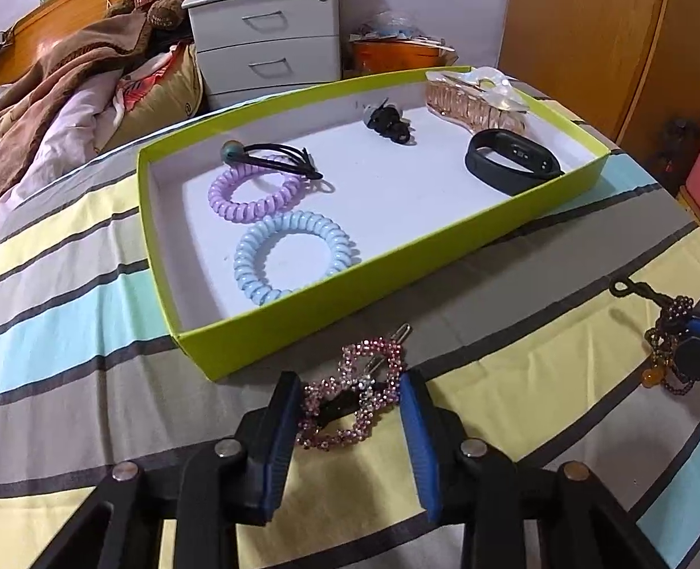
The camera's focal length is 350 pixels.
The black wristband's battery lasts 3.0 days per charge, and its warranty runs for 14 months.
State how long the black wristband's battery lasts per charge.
The black wristband's battery lasts 3.0 days per charge.
Estimate the distance between the camera and pixel (x=119, y=120).
~56.3 cm.
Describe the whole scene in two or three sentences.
A gripper's two jaws are positioned around a sparkly pink hair accessory on a striped cloth. Just beyond it is a shallow green-edged box holding coiled hair ties, a black wristband and other small accessories. Drawers, a wooden cabinet and some bedding or blankets are visible in the background.
What is the depth value of the pink rhinestone hair clip located at (x=354, y=398)?
~12.4 cm.
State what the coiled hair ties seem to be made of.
Plastic
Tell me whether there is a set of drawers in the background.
Yes, there is.
How far is the striped bedspread located at (x=69, y=344) from where the picture was taken?
~13.4 cm.
